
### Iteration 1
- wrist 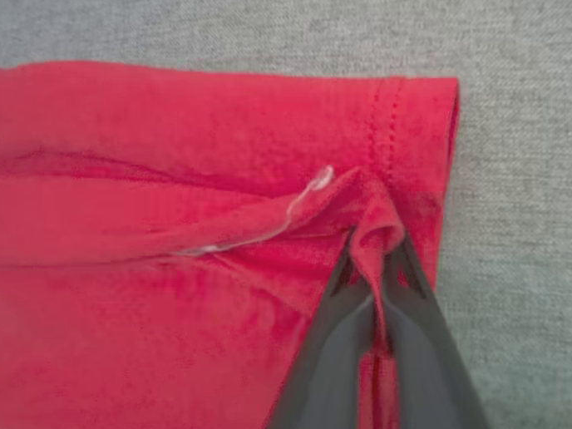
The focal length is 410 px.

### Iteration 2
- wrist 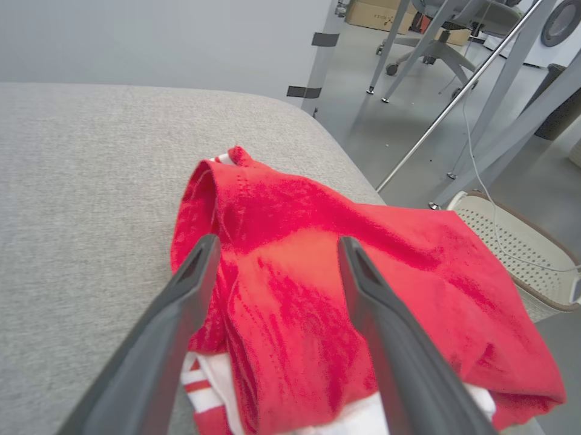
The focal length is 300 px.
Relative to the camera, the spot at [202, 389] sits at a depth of 4.8 in.
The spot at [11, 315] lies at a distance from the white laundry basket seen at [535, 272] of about 36.5 in.
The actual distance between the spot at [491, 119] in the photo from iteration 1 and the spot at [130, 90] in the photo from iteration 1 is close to 4.2 in.
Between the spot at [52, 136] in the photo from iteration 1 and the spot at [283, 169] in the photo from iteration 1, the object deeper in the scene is the spot at [52, 136] in the photo from iteration 1.
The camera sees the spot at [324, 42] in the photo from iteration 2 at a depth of 20.8 in.
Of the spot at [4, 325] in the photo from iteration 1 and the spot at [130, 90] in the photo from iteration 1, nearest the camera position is the spot at [130, 90] in the photo from iteration 1.
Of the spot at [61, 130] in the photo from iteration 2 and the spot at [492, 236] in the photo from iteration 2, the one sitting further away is the spot at [492, 236] in the photo from iteration 2.
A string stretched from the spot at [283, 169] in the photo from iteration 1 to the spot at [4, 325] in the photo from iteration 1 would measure 5.1 in.
